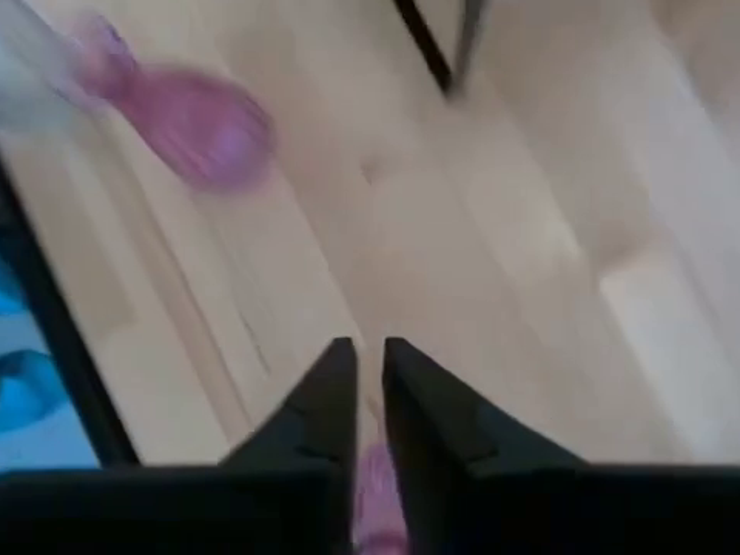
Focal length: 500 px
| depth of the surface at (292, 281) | 33.3 centimetres |
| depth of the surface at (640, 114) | 30.4 centimetres |
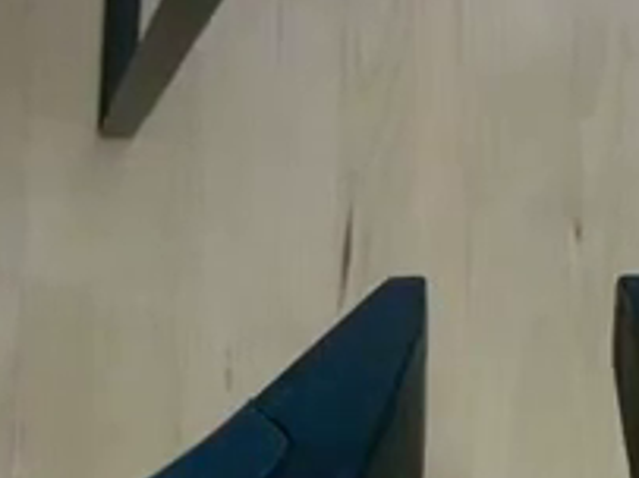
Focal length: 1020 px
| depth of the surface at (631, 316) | 9.6 centimetres |
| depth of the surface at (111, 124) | 28.9 centimetres |
